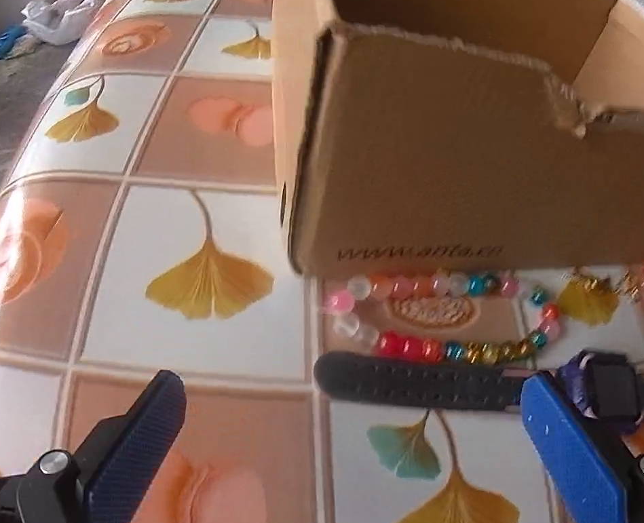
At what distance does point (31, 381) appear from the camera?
0.132 m

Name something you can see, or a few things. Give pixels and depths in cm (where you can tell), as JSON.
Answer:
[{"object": "ginkgo-leaf cloth", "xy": [213, 275], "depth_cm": 17.2}, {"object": "black strap", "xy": [607, 390], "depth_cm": 14.9}, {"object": "multicoloured bead bracelet", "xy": [437, 329]}, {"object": "open cardboard box", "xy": [518, 186], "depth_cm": 13.4}]

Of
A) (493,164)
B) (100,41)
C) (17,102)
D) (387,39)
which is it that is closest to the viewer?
(387,39)

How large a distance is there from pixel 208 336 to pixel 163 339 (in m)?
0.018

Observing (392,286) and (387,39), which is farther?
(392,286)

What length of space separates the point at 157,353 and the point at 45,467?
8.7 cm

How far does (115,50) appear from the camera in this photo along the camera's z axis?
0.840 feet

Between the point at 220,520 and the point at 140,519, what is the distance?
2.8cm

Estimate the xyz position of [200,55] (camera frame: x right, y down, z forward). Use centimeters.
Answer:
(-8.8, -14.6, 26.2)

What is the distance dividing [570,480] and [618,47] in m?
0.382

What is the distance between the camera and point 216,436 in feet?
0.447

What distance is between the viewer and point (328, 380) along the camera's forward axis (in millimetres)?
152

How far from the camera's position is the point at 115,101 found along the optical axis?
22.3 cm

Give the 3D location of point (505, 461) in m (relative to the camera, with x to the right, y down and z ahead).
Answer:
(0.073, 0.081, 0.143)

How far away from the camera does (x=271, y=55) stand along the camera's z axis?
0.892 feet

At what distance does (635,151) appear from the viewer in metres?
0.118

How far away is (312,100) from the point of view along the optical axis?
0.101m

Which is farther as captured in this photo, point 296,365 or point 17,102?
point 17,102
